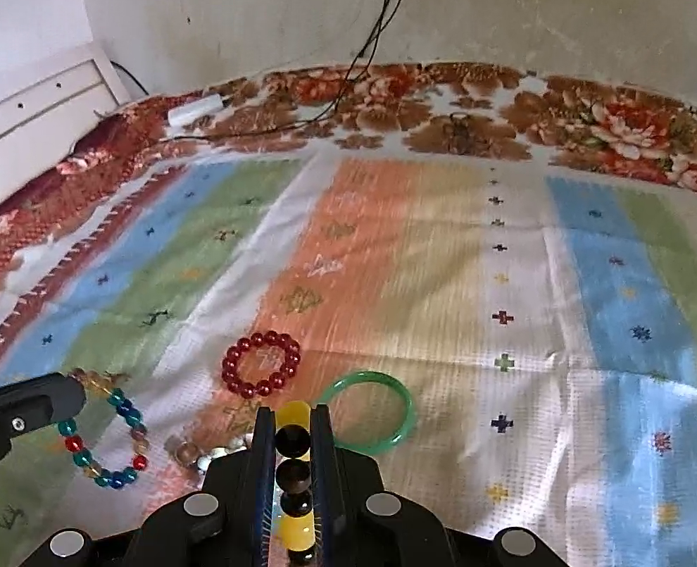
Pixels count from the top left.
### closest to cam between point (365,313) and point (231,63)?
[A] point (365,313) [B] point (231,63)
[A] point (365,313)

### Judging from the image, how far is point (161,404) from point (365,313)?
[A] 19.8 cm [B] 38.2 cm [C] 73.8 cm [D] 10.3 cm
[A] 19.8 cm

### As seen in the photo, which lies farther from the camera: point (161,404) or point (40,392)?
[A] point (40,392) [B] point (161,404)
[B] point (161,404)

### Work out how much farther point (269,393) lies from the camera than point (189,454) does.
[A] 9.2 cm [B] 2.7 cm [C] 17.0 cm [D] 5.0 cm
[D] 5.0 cm

